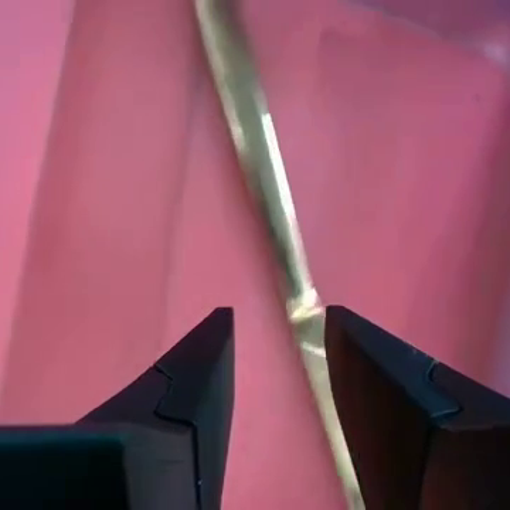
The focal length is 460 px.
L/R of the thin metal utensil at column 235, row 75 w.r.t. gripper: Left
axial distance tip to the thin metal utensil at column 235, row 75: 6.5 cm
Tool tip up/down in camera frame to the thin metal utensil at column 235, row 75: Up
